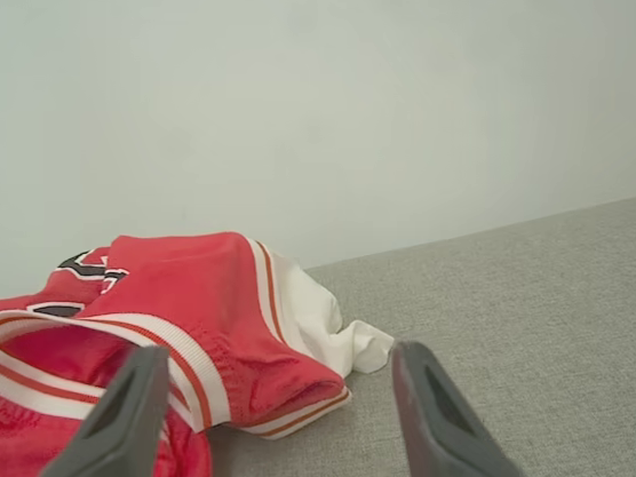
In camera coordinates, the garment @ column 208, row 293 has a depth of 0.244 m.
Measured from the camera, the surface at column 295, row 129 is 0.611 m away.
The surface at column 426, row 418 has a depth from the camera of 0.087 m.
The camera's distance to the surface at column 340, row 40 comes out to 0.588 m.
